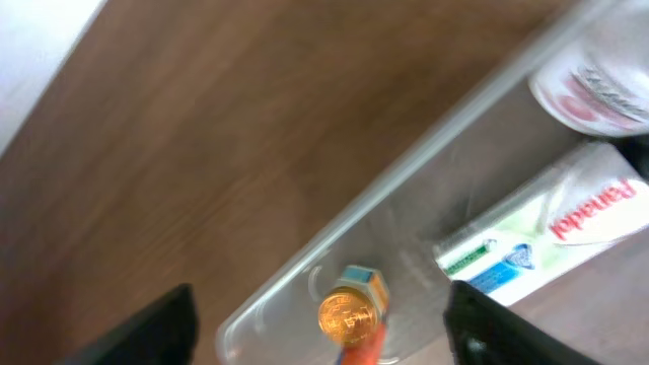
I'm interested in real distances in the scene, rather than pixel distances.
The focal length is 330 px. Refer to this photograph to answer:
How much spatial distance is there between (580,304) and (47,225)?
539 mm

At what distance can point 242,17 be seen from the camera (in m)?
0.285

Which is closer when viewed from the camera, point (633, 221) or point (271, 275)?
point (633, 221)

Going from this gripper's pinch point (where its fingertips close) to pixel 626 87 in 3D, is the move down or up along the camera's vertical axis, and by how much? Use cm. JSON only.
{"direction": "up", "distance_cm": 7.4}

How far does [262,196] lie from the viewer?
296 millimetres

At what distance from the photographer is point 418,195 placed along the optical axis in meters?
0.253

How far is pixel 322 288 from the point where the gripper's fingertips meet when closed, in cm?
20.0

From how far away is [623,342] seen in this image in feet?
0.728

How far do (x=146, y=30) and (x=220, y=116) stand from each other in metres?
0.118

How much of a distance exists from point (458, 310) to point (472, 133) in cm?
17.9

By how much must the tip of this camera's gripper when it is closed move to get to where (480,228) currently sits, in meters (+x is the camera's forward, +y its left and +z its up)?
(0.127, -0.105, 0.003)

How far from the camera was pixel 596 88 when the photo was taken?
0.151 metres

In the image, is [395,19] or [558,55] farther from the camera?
[395,19]

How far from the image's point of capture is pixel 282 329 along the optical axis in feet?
0.995

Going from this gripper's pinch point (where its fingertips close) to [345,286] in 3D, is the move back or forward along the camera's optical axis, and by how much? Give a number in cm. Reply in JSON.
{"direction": "forward", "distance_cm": 13.8}

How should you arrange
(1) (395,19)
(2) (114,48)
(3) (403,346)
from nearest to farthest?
(1) (395,19), (3) (403,346), (2) (114,48)

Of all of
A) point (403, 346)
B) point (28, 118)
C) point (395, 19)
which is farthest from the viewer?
point (28, 118)

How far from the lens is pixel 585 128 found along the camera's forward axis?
192 millimetres

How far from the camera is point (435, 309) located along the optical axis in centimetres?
25.8

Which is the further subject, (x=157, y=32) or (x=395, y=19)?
(x=157, y=32)

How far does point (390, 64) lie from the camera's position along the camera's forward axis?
251 mm

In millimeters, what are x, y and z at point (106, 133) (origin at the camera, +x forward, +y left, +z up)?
(346, 233, 53)

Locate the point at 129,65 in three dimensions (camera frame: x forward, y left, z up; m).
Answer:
(0.328, 0.198, 0.119)

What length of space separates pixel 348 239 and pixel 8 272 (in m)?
0.458

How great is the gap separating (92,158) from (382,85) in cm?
31.9

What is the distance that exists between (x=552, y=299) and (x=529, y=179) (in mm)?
87

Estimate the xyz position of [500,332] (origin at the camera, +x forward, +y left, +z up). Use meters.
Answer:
(0.067, -0.036, -0.031)
